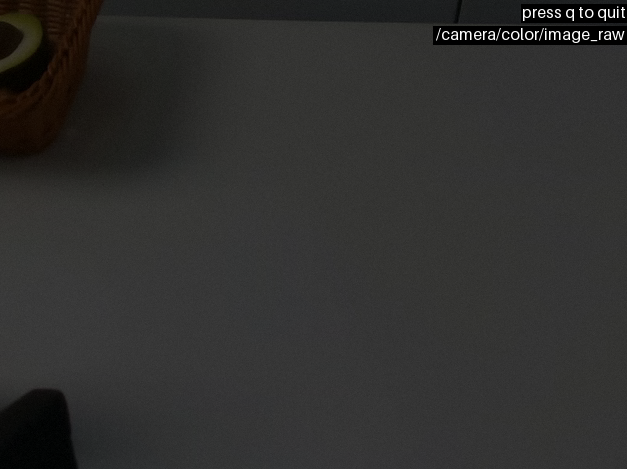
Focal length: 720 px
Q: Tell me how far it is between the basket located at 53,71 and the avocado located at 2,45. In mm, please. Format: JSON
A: {"value_mm": 70}
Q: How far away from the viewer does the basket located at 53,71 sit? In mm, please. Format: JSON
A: {"value_mm": 496}
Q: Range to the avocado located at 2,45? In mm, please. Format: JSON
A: {"value_mm": 536}
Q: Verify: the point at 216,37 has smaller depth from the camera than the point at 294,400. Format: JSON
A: {"value": false}
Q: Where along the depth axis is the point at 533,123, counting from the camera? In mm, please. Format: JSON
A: {"value_mm": 570}
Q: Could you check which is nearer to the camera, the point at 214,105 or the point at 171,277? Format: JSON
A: {"value": "point at 171,277"}
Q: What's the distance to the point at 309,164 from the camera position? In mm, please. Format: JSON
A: {"value_mm": 537}
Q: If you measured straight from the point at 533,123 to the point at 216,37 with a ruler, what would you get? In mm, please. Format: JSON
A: {"value_mm": 283}
